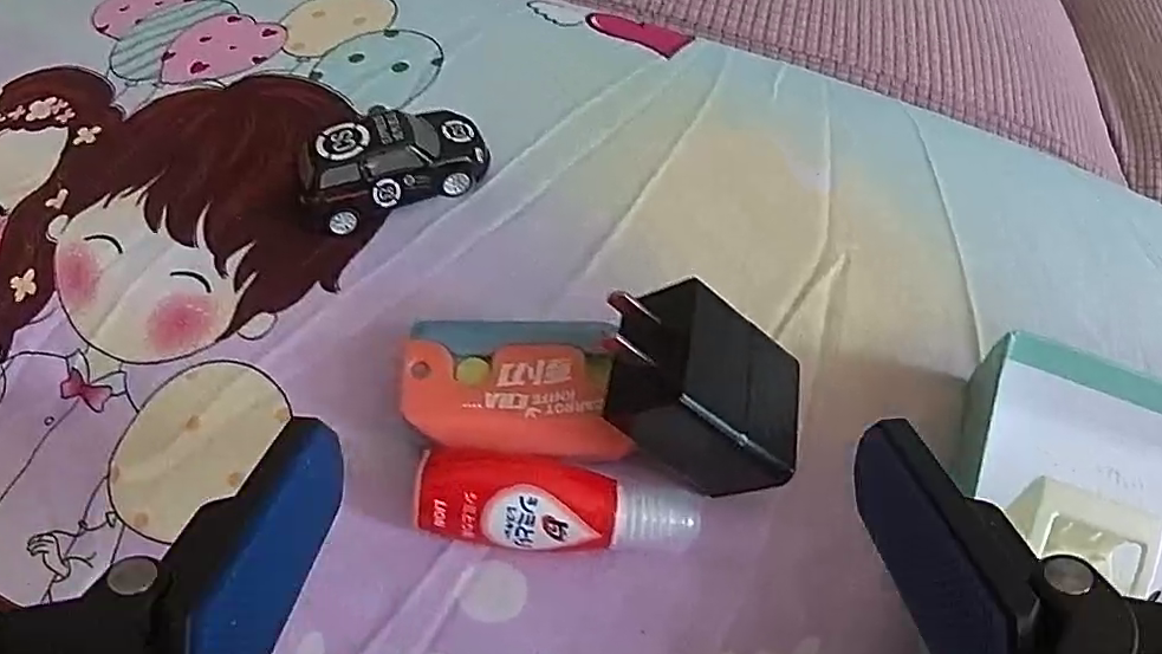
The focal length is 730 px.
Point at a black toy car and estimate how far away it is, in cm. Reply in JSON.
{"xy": [376, 162], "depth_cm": 24.0}
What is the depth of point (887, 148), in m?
0.30
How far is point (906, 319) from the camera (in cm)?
23.8
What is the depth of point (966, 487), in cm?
17.8
